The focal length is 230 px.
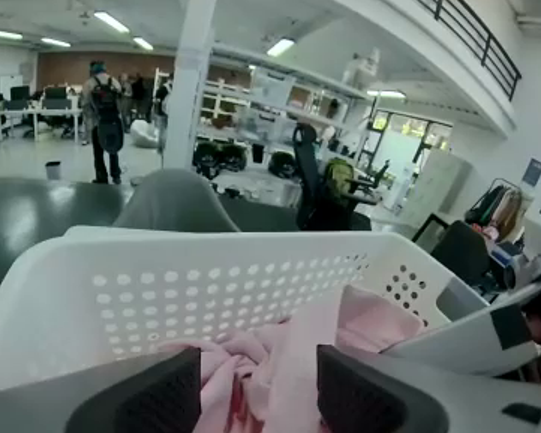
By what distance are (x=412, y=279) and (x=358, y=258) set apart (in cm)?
7.4

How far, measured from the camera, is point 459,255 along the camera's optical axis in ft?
4.630

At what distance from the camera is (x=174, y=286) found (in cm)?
15.3

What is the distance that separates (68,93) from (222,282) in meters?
6.702

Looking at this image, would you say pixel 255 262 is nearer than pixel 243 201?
Yes

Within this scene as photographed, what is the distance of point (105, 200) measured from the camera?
2.054m

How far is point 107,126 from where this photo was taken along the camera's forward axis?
2258mm

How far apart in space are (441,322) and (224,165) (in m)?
2.527

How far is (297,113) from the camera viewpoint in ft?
7.765

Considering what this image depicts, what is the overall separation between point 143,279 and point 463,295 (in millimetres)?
300

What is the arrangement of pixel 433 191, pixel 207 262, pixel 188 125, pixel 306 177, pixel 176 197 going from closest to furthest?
pixel 207 262 → pixel 176 197 → pixel 306 177 → pixel 188 125 → pixel 433 191

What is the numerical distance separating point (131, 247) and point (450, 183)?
515.9 cm

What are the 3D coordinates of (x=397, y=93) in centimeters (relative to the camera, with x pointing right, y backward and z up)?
(258.2, -403.2, 252.6)

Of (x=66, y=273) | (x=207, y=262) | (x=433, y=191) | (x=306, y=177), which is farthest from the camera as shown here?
(x=433, y=191)

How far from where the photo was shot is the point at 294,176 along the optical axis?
2.849 m

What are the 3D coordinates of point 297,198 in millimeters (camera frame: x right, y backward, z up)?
(368, -3082, 248)

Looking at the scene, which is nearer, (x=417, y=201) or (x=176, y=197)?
(x=176, y=197)

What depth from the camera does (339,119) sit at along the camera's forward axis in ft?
8.305

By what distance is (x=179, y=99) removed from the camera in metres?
2.010

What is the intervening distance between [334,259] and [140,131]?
5915 millimetres

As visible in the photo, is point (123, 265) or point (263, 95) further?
point (263, 95)

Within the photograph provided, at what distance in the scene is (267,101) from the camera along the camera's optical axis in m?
2.282

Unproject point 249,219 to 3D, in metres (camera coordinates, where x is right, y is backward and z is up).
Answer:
(-0.226, -2.435, -0.031)
